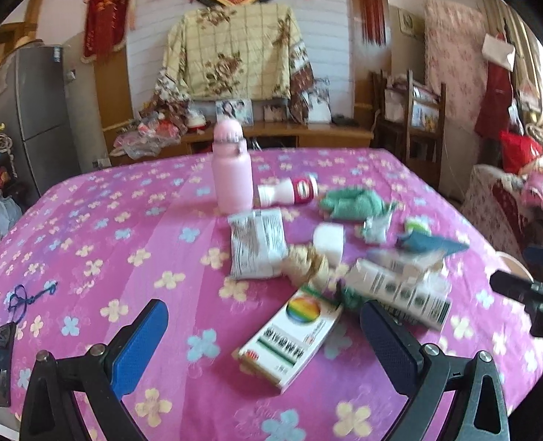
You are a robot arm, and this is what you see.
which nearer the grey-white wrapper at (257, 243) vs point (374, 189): the grey-white wrapper at (257, 243)
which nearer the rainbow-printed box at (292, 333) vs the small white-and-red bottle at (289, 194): the rainbow-printed box
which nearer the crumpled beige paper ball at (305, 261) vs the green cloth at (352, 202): the crumpled beige paper ball
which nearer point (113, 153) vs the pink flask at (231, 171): the pink flask at (231, 171)
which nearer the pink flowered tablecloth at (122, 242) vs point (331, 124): the pink flowered tablecloth at (122, 242)
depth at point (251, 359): 6.4 in
